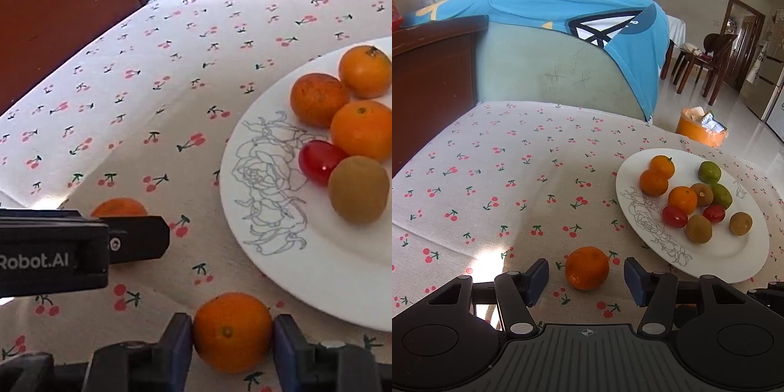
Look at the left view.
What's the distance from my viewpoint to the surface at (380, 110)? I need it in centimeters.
19.4 centimeters
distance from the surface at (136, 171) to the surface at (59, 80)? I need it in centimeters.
19.3 centimeters
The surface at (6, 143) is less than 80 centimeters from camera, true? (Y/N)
Y
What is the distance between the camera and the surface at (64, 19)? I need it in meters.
0.438 meters
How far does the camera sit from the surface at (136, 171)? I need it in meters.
0.271 meters
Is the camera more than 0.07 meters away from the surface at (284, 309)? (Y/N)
Y
